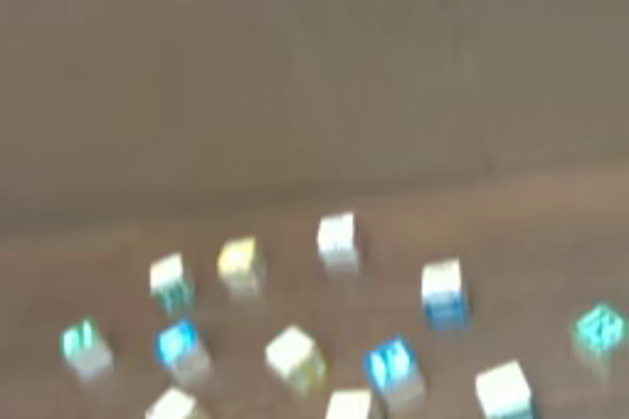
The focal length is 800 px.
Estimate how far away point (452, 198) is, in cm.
71.6
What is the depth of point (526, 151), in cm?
70.3
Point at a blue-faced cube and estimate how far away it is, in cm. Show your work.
Position in the image: (393, 363)
Opposite edges: (380, 346), (411, 408)
Size in pixels = sqrt((411 - 380)**2 + (408 - 346)**2) = 69 px
Physical size ~ 4.7 cm
Depth = focal length * physical size / size in pixels = 800 * 4.7 / 69 = 54.5 cm
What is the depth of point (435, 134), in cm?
71.0
